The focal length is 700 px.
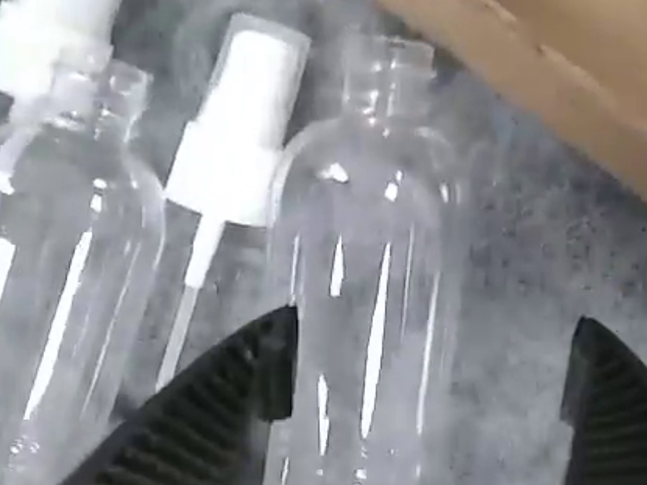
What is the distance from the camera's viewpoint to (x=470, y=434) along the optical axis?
0.172 m

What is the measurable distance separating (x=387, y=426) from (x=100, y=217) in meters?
0.086

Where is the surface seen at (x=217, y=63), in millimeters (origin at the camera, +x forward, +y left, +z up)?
(172, 26, 44)

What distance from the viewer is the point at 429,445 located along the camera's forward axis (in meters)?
0.173

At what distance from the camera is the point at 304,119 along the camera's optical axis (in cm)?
17.4

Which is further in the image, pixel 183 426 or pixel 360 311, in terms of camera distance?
pixel 360 311

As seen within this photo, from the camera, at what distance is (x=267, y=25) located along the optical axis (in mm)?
171

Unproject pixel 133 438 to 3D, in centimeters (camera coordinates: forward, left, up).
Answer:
(10.0, 2.6, -2.7)

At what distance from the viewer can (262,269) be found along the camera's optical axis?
17.3cm

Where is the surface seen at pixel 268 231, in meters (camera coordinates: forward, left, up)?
(0.172, 0.013, 0.003)

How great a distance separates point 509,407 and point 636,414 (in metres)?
0.072

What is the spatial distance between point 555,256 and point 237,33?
0.308 ft

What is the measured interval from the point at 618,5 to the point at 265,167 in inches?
4.05

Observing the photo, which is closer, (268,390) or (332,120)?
(268,390)

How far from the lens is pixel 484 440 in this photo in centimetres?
17.2

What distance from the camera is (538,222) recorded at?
6.56 inches

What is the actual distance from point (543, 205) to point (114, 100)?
106 mm

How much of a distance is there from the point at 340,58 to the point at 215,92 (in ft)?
0.103

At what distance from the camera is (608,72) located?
0.179 metres

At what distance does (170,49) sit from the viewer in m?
0.175

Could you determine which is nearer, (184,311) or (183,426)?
(183,426)
